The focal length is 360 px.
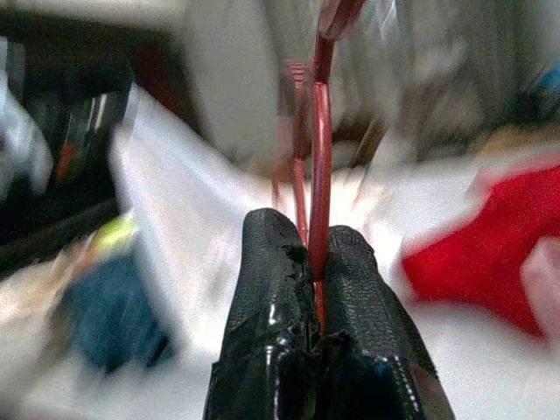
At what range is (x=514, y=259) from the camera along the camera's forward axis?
30.0 cm

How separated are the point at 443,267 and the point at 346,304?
0.338 m

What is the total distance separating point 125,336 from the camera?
1.169 ft

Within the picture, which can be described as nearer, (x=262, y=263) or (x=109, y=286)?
(x=262, y=263)

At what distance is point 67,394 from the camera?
0.417 meters

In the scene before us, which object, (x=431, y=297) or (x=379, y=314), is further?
(x=431, y=297)

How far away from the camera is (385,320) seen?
0.198 feet

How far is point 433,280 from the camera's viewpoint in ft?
1.171

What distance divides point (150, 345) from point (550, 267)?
36.9 centimetres

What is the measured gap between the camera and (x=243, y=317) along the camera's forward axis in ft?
0.199

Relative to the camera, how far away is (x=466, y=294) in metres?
0.325

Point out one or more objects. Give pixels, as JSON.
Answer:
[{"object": "hanger", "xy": [320, 165]}]

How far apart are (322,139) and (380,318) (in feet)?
0.128

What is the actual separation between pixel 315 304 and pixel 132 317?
35.4 cm

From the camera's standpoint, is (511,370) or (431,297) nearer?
(511,370)

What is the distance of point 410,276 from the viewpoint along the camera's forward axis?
0.378 m

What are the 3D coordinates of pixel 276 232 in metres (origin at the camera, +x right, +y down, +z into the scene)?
(0.000, 0.006, 0.081)

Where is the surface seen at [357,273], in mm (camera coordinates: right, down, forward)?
(16, 13, 70)
